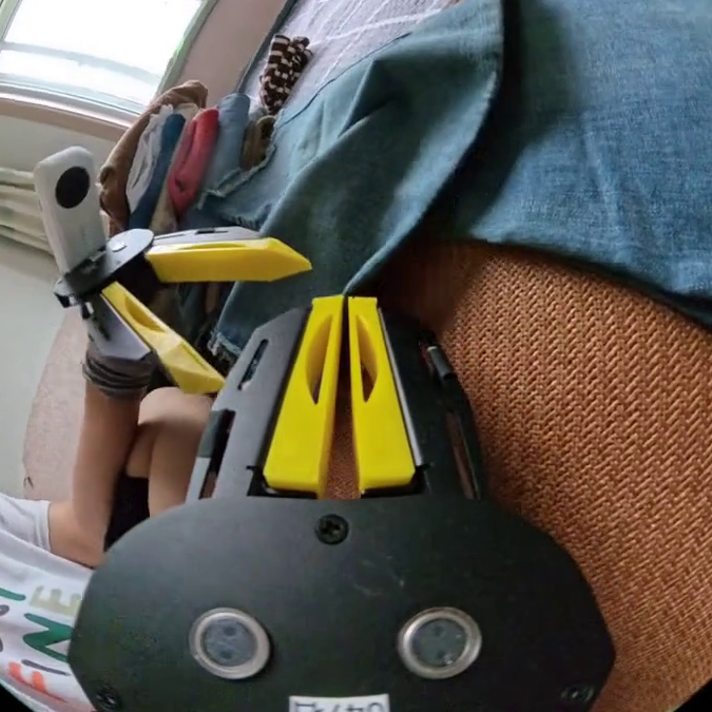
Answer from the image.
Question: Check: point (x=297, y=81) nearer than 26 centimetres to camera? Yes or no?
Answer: No

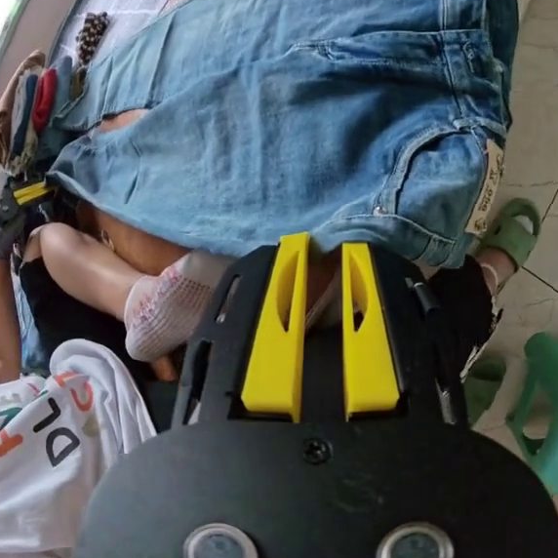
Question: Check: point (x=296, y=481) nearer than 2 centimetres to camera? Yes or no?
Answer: No

